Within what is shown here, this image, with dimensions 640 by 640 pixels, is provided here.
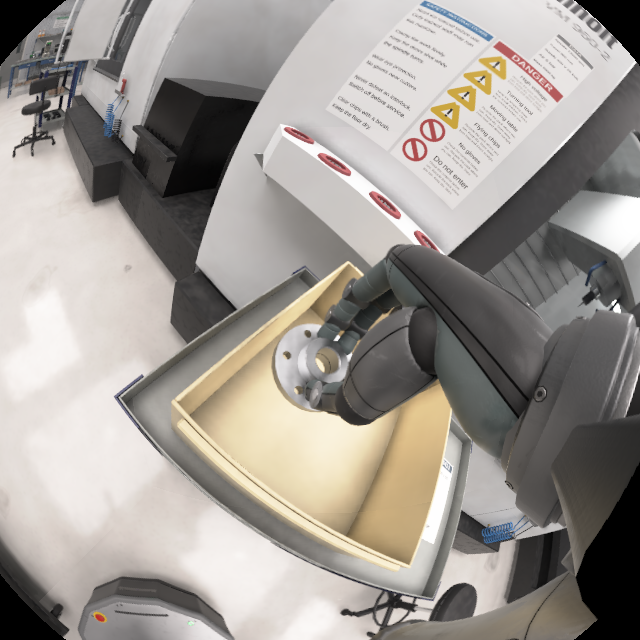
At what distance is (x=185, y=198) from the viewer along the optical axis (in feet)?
3.759

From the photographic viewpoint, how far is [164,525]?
1.953 feet

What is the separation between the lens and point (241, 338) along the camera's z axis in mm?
384

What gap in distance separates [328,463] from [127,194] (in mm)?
1850

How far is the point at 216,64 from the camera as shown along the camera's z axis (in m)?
0.912

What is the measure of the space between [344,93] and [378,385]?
0.633 m

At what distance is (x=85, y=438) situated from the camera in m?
0.594

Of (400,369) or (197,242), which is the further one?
(197,242)

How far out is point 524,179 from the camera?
0.323 metres

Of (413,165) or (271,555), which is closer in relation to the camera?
(413,165)

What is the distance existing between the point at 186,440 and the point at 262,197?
64.9 cm

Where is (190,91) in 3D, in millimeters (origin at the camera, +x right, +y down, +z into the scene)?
(-633, -1117, 709)

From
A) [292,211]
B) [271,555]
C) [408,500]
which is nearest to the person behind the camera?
[408,500]

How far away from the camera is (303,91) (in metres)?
0.431

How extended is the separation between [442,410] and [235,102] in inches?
59.07

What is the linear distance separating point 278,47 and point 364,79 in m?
1.777

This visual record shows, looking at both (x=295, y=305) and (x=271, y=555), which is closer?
(x=295, y=305)

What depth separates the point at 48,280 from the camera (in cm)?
73.8

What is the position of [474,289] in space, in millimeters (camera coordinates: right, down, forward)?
(52, -10, 72)

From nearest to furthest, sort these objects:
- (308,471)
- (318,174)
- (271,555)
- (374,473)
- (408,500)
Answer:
(408,500) < (308,471) < (374,473) < (318,174) < (271,555)

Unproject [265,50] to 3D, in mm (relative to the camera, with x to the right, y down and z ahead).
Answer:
(-412, -2039, 1017)

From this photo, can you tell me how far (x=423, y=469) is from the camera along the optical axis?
28.9cm

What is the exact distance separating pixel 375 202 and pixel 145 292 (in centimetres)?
126.9
